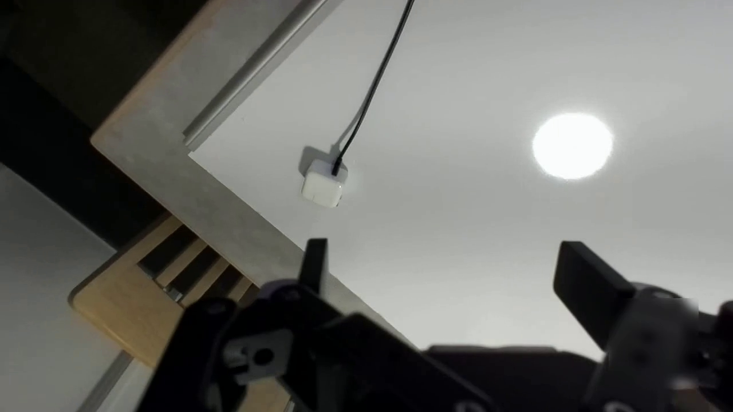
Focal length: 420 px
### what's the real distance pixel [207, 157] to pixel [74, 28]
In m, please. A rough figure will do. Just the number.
1.18

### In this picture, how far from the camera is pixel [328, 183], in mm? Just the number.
475

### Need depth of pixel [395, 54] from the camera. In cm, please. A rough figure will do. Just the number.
39

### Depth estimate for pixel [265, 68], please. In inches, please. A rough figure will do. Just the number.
17

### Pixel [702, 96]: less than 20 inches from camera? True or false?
true

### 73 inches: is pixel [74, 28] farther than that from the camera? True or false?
false

